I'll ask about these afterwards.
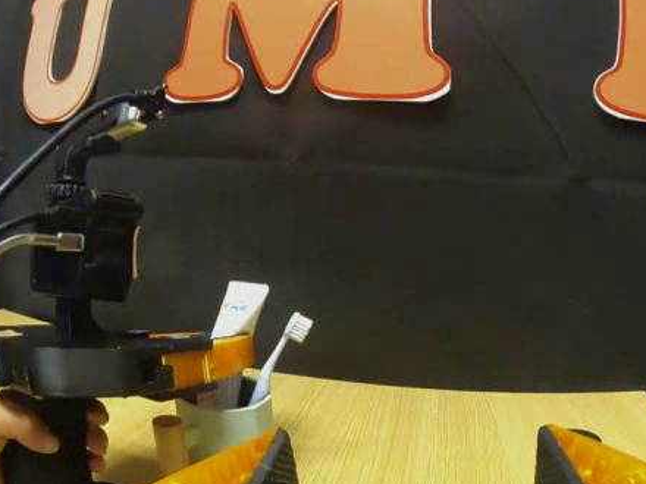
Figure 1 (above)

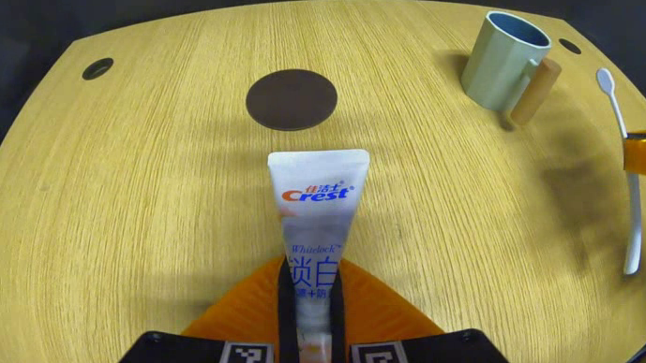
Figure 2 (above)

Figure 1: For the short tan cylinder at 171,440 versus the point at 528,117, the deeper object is the point at 528,117.
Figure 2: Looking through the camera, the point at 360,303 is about 0.10 meters away.
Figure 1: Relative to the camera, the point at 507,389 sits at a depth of 0.54 meters.
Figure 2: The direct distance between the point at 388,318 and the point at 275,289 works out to 0.04 meters.
